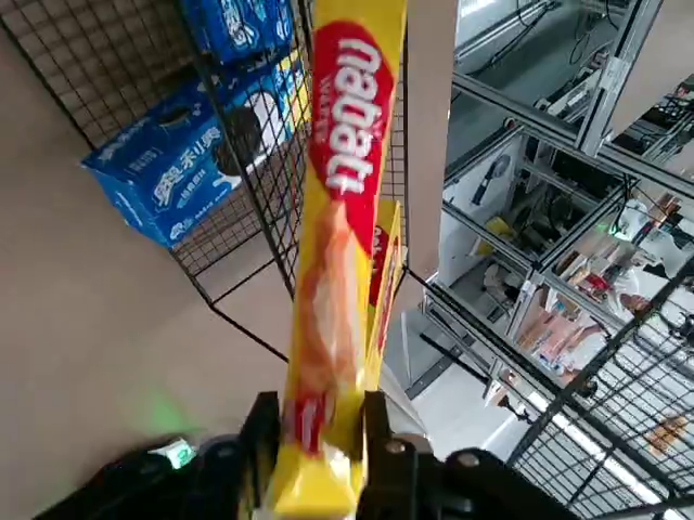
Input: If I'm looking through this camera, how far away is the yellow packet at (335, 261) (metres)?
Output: Roughly 0.129 meters from the viewpoint.
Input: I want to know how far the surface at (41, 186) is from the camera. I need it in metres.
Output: The depth is 0.321 meters.
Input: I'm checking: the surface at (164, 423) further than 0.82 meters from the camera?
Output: No.
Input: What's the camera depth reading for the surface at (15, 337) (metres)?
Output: 0.382 meters from the camera.
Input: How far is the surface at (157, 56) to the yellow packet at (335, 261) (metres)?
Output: approx 0.280 meters
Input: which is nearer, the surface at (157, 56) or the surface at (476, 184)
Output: Should be the surface at (157, 56).
